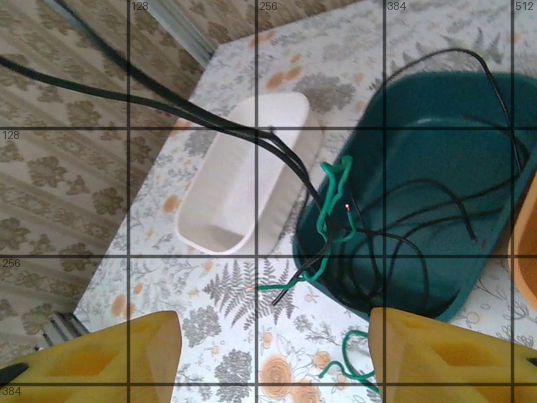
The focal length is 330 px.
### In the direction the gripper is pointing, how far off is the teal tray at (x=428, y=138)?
11.4 inches forward.

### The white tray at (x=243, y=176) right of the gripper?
Nope

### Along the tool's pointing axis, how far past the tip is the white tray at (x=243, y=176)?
About 16.8 inches, forward only.

